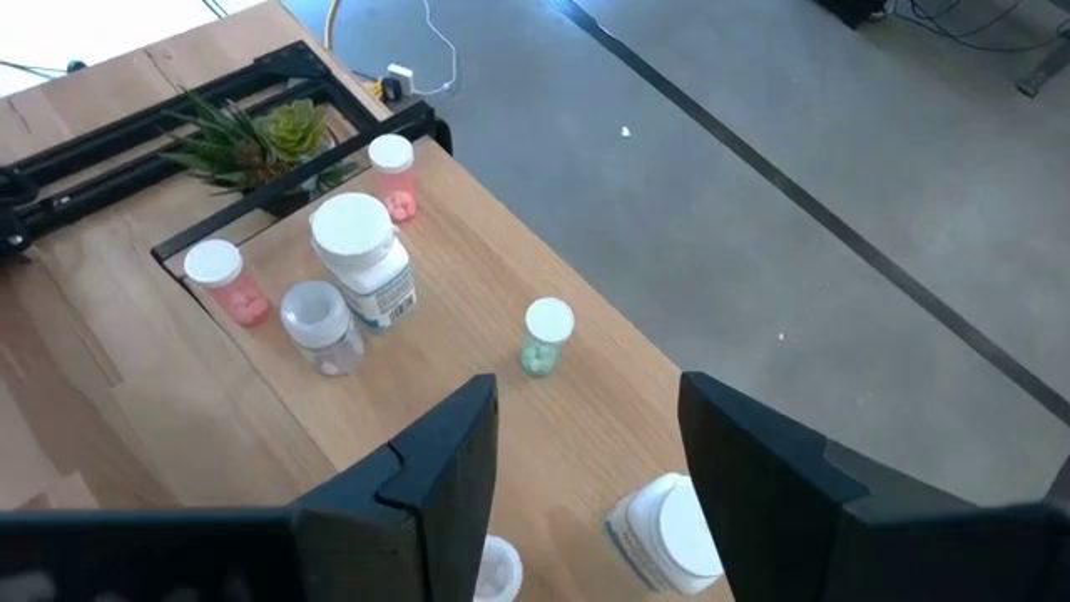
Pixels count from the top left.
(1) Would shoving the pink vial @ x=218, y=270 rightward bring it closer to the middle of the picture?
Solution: Yes.
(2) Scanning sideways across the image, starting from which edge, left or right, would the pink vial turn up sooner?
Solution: Left.
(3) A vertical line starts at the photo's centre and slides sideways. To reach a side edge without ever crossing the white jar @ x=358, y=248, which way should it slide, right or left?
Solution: Right.
